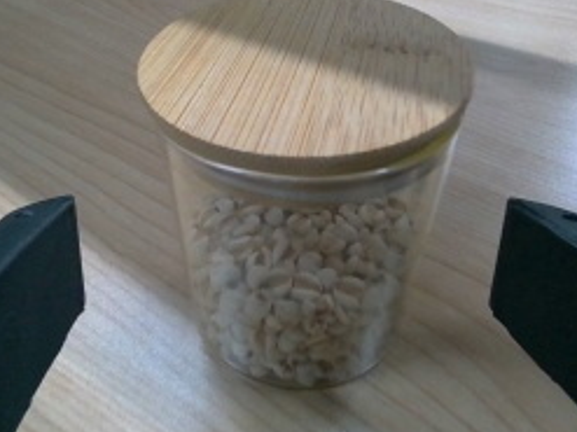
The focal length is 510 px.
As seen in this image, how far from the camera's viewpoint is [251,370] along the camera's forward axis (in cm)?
13.7

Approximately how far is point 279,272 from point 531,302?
0.046m

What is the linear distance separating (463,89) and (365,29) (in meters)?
0.029

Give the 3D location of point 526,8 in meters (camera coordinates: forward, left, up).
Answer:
(0.311, -0.141, 0.125)

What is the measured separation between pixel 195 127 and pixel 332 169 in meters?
0.025

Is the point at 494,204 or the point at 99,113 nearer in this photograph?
the point at 494,204

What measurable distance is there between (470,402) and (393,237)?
0.063 metres

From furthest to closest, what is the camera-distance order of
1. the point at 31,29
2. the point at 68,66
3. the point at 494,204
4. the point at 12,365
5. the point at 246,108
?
the point at 31,29 > the point at 68,66 > the point at 494,204 > the point at 246,108 > the point at 12,365

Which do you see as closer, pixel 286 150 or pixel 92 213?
pixel 286 150

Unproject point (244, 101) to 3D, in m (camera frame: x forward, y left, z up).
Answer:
(0.092, 0.008, 0.021)

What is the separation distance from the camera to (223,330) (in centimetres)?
13.2

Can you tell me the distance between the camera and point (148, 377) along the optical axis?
0.140 m

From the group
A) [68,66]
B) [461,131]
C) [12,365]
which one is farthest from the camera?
[68,66]

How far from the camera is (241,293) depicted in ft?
0.378

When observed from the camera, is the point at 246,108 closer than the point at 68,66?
Yes

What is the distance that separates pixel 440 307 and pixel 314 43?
0.092 metres

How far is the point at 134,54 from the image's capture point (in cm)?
27.0

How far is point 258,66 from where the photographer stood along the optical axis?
0.329 feet

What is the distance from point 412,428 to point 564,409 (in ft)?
0.133

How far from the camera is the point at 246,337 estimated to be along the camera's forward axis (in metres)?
0.128

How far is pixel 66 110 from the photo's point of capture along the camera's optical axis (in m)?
0.233

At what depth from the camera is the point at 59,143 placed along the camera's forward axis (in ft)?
0.703

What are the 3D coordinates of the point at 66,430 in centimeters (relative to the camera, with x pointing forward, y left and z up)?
(12.9, 5.8, -5.6)
